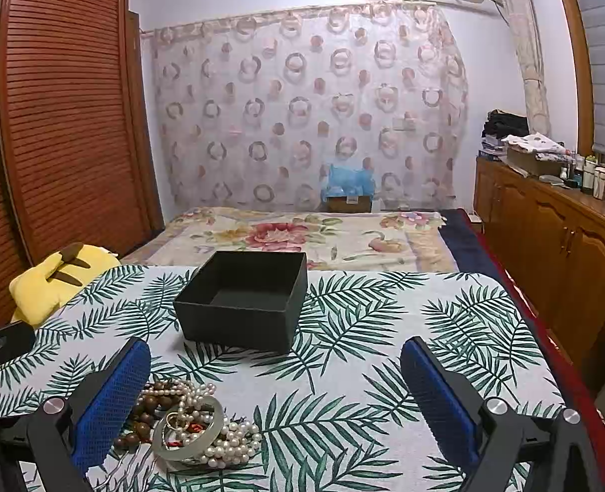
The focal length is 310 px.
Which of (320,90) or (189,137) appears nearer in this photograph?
(320,90)

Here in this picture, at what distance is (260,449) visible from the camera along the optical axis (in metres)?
0.208

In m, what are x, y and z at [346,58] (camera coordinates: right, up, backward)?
(0.331, 1.293, -1.842)

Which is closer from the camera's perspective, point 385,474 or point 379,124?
point 385,474

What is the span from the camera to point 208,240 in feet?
4.273

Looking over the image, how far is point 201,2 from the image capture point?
1719 mm

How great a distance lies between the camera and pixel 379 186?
2.170 m

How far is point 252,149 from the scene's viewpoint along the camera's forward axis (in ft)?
7.093

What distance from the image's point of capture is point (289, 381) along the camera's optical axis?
27.8 centimetres

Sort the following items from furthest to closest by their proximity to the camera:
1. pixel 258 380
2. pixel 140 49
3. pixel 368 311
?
pixel 140 49
pixel 368 311
pixel 258 380

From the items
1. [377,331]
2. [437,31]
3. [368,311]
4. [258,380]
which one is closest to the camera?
[258,380]

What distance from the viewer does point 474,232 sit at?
48.32 inches

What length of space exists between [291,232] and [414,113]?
1.325 metres

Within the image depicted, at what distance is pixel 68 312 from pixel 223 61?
2.115 metres

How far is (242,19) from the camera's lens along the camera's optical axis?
1766mm

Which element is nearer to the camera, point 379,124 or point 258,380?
point 258,380

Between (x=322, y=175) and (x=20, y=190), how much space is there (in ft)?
6.215

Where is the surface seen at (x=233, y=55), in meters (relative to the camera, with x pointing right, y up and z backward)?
(-0.466, 1.386, -1.885)

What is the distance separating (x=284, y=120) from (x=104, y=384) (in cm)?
220.0

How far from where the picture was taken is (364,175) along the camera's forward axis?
212.5cm

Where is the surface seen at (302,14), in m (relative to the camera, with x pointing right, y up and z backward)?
(0.038, 1.633, -1.726)

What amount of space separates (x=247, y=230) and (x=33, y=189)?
94.0 cm

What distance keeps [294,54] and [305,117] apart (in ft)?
1.568
